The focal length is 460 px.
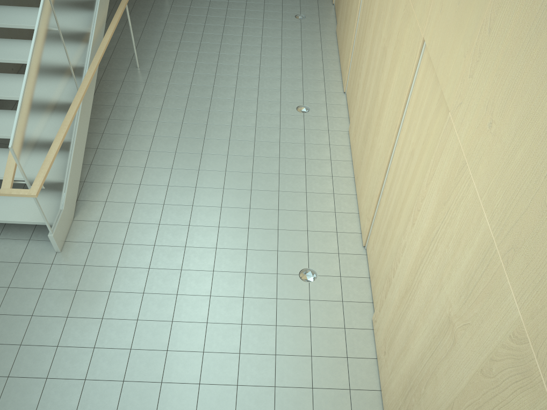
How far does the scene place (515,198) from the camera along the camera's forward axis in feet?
6.60

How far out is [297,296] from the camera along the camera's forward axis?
4417mm

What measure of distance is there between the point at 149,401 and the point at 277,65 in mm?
5790

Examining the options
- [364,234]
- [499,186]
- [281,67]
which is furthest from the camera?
[281,67]

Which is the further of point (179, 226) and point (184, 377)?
point (179, 226)

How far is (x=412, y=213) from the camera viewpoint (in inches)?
134

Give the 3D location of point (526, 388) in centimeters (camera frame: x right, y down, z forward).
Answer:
(99, 69, 165)

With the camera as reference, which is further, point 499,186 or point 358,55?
point 358,55

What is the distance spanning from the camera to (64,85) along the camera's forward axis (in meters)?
5.21

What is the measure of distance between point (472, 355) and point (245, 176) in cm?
403

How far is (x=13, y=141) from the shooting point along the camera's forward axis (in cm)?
406

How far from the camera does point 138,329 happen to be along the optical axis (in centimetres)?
404

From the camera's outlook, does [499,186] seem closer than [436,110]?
Yes

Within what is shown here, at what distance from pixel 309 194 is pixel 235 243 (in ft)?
3.86

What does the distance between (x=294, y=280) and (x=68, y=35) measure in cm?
344

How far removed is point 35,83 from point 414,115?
10.9 feet

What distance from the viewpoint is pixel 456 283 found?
2.46m

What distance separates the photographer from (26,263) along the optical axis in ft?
15.1

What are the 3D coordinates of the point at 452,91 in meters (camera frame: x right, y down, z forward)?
(1.03, -0.62, 2.93)

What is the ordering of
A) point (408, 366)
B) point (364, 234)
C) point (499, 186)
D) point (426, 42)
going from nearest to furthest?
point (499, 186) → point (408, 366) → point (426, 42) → point (364, 234)

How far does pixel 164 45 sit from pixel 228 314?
212 inches

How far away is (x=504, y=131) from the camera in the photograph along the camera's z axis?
7.25 feet

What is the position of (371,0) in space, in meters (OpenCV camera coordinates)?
(1.09, -2.18, 5.98)
